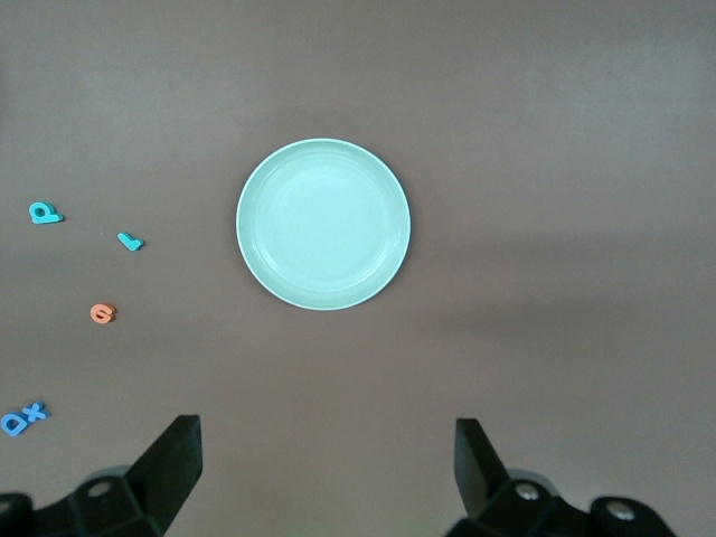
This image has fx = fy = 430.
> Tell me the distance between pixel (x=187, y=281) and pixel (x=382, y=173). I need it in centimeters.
27.2 cm
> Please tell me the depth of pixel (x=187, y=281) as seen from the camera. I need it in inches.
21.0 in
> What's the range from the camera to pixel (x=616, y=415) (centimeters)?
58.3 cm
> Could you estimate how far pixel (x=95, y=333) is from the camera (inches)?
21.7 in
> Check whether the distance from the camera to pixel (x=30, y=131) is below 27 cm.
nope
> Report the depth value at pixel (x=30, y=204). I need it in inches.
20.0 in
